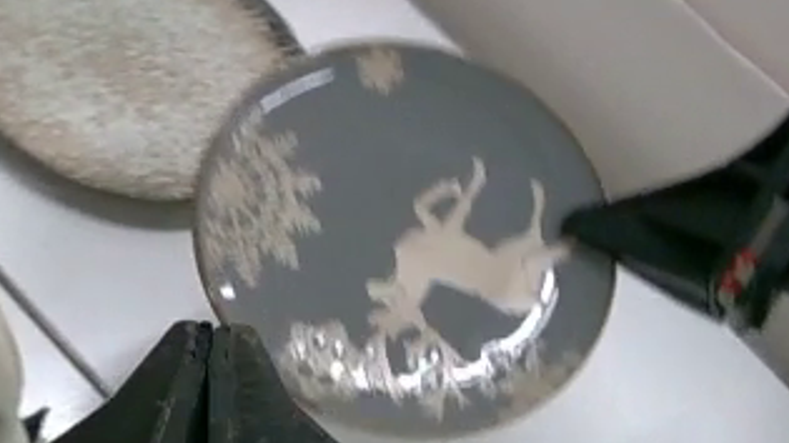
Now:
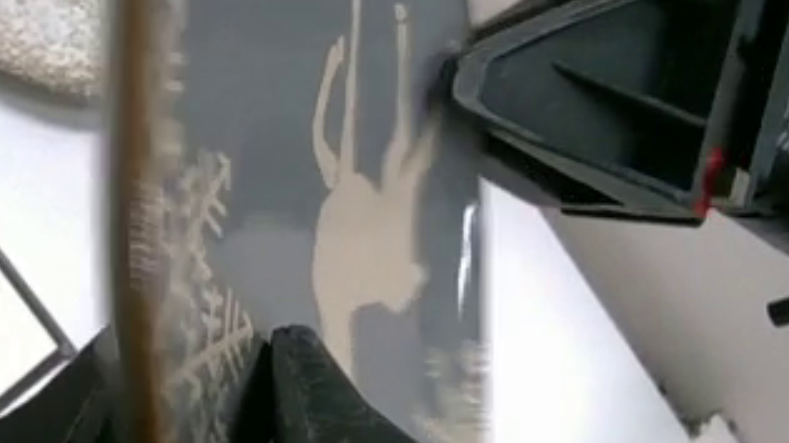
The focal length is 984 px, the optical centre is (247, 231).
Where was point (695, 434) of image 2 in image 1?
out of view
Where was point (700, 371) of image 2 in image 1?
out of view
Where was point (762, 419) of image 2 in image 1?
out of view
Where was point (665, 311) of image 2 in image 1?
out of view
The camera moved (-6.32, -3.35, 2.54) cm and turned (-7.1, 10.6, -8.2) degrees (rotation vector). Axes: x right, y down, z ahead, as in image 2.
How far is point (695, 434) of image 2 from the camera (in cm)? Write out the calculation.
Match in image 1: out of view, so can't triangulate
Estimated depth: about 80.5 cm
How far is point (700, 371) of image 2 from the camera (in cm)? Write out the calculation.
Match in image 1: out of view, so can't triangulate
Estimated depth: about 82.7 cm
